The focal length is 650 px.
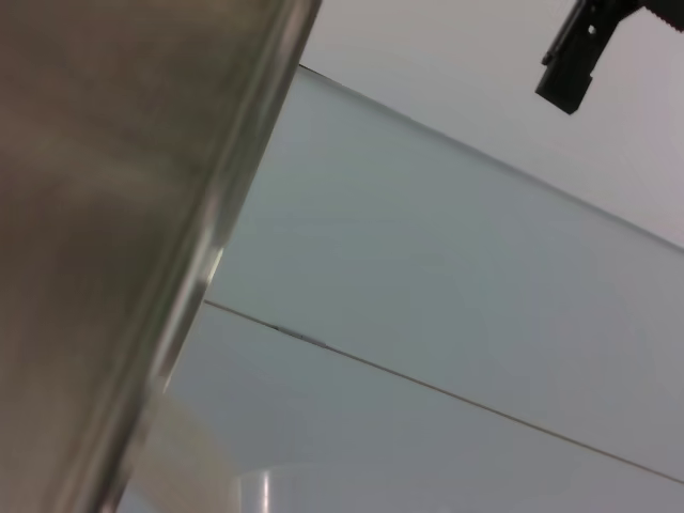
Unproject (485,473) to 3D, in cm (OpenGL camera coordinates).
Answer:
(11.5, -18.2, -54.8)

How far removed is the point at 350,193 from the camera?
72.7 cm

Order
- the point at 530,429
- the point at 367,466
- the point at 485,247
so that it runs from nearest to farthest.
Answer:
the point at 367,466, the point at 530,429, the point at 485,247

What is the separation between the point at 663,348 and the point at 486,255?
9.25 inches

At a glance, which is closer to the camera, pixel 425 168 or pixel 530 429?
pixel 530 429

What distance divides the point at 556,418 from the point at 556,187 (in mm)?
378

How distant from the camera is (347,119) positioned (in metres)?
0.820

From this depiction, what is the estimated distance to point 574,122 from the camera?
818mm

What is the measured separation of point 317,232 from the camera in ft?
2.182

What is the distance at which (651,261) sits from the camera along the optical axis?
0.865 meters

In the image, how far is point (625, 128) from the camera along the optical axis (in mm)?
811

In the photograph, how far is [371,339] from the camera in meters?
0.596

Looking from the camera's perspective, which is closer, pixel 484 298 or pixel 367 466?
pixel 367 466

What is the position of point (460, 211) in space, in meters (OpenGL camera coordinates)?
(0.135, 0.057, -0.786)

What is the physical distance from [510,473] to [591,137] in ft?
1.526

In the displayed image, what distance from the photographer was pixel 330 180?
730 mm

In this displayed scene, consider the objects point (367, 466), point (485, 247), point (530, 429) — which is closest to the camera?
point (367, 466)

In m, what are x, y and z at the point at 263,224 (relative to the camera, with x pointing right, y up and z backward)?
(-0.085, 0.033, -0.641)

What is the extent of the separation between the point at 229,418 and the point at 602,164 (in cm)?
60.8

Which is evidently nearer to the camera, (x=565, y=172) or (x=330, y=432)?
(x=330, y=432)

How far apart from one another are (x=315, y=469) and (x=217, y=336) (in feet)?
0.439

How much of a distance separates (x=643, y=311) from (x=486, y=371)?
280 millimetres

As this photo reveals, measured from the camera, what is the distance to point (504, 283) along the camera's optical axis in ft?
2.392
